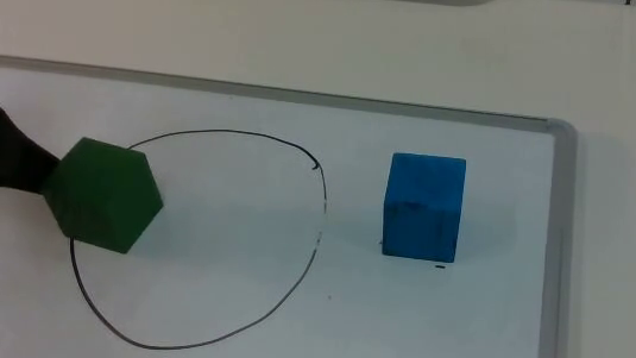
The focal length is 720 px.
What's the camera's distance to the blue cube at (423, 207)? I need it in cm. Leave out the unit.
44.7
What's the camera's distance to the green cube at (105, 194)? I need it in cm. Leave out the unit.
45.8
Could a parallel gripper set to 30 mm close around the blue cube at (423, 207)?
No
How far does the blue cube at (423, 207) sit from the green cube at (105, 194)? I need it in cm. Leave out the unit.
20.0
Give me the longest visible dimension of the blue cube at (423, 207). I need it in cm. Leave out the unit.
6.8
